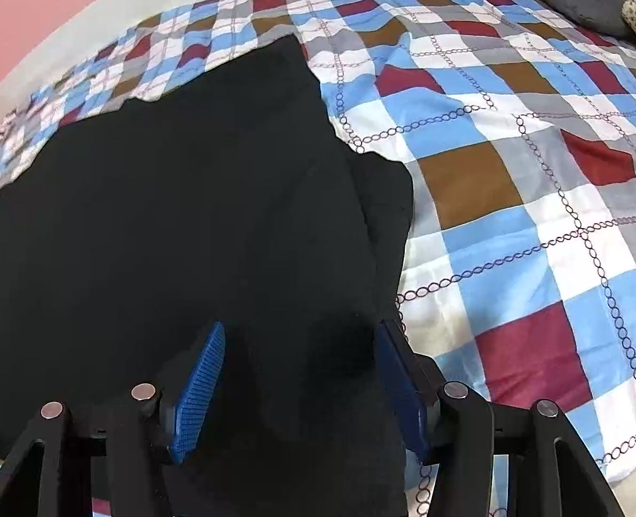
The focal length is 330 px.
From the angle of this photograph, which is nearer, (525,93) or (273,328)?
(273,328)

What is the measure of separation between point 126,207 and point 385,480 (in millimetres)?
211

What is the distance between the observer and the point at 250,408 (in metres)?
0.125

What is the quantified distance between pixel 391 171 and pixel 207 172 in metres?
0.119

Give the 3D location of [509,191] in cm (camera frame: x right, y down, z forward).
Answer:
(14.5, -4.8, 21.4)

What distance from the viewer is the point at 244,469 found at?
0.110 meters

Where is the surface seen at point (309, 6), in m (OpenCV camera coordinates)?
(-0.008, -0.474, 0.488)

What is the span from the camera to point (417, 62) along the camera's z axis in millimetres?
325

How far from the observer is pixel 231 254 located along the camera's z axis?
0.162 metres

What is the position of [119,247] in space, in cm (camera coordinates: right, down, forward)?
(-11.9, -0.5, 17.2)

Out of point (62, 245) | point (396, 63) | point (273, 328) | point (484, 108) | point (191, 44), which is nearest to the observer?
point (273, 328)

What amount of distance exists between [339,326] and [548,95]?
34.3 centimetres

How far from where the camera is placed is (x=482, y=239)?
20.0cm

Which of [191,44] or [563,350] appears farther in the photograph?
[191,44]

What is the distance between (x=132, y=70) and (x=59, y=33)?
0.432m

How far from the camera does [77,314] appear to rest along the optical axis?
0.154 m

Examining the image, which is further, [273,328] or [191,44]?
[191,44]

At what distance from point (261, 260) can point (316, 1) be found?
598 millimetres

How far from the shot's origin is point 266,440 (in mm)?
117

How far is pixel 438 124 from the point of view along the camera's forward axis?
259 millimetres

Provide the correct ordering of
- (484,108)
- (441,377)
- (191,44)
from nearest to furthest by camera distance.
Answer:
(441,377) → (484,108) → (191,44)

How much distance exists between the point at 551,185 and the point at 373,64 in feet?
0.778

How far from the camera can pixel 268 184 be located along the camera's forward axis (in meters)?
0.179
